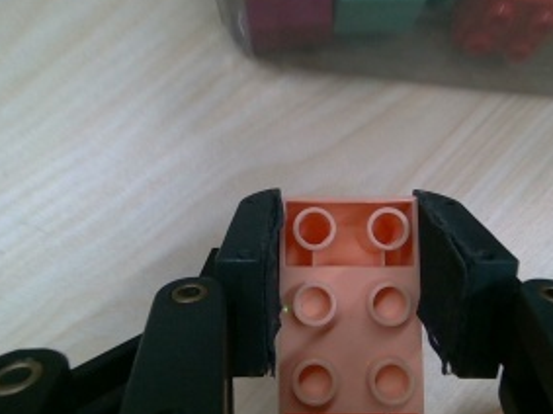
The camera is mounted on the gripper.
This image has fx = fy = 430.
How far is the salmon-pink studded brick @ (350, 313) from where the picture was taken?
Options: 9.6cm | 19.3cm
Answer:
9.6cm
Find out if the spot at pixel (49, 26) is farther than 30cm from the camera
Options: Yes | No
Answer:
No
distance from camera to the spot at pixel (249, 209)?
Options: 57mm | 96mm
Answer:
96mm
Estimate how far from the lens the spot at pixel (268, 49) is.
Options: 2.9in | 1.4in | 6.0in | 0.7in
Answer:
6.0in
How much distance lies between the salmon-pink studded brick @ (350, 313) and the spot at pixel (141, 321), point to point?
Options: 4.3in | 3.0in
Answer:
3.0in
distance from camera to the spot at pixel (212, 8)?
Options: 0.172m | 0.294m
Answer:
0.172m
